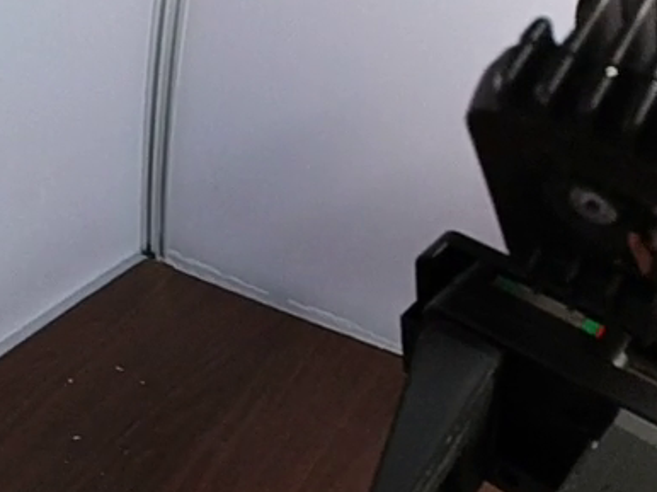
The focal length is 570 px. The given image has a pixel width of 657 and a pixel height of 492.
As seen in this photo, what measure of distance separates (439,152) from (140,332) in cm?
42.3

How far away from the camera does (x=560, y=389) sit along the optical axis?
0.373ft

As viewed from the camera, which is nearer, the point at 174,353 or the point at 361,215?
the point at 174,353

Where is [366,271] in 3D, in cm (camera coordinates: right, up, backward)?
(5.1, -3.4, -75.5)

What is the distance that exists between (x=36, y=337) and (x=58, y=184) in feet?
0.622

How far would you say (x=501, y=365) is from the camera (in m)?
0.119

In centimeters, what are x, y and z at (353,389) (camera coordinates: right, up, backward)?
(2.8, -16.5, -65.0)

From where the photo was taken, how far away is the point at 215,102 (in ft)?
2.512

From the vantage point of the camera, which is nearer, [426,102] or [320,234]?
[426,102]

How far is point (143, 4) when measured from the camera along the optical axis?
704mm

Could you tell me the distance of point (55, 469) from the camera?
0.474 meters

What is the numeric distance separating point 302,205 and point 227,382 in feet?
0.850

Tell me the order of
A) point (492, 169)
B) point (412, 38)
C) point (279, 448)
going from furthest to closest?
point (412, 38) > point (279, 448) > point (492, 169)

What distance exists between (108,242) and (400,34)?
492mm

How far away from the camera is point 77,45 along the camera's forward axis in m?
0.622

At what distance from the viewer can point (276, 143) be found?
0.747m

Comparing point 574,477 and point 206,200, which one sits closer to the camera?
point 574,477

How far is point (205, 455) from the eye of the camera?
0.527 m

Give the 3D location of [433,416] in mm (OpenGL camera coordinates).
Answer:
(22, -36, -116)

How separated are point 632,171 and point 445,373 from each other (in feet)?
0.241

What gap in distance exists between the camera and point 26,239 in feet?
2.091

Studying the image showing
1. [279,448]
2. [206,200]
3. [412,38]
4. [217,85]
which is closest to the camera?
[279,448]

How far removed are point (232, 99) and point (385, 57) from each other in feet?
0.729
